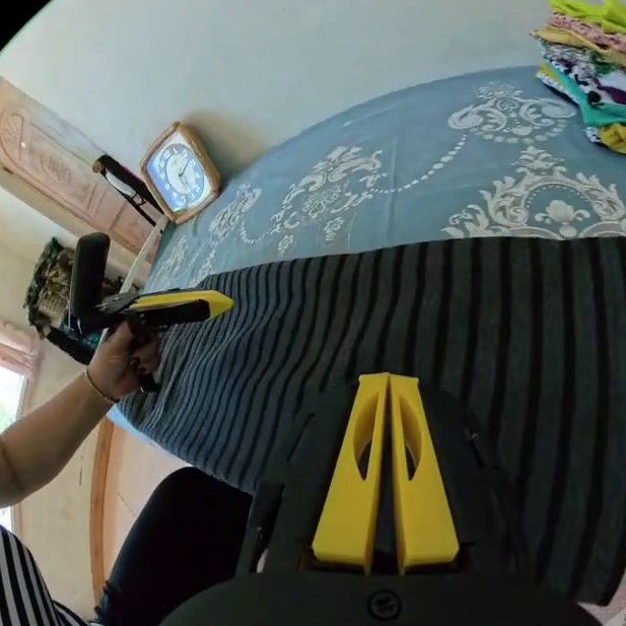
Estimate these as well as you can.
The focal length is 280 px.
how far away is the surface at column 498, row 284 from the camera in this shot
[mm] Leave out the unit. 241
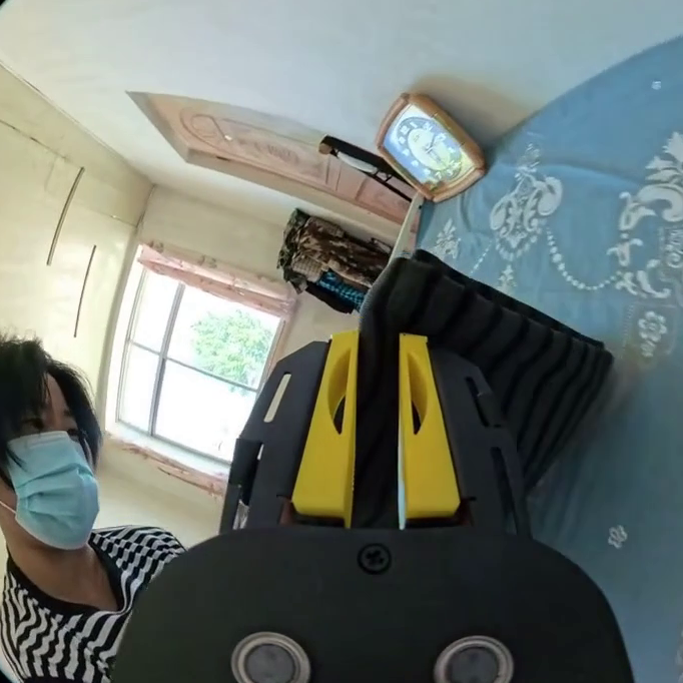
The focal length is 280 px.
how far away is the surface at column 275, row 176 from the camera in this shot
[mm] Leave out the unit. 2107
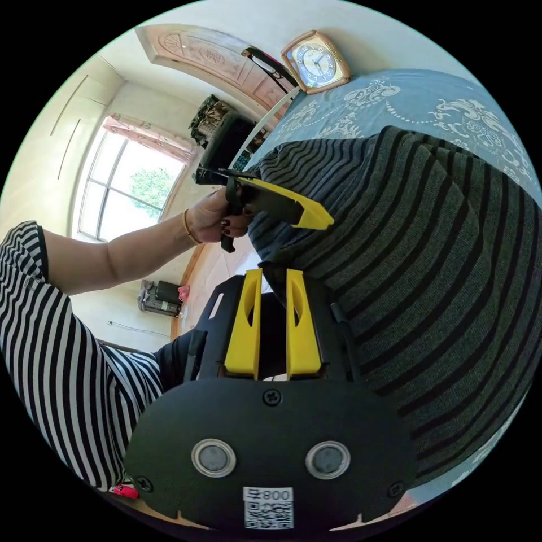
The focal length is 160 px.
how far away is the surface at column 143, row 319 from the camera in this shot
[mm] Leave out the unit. 2964
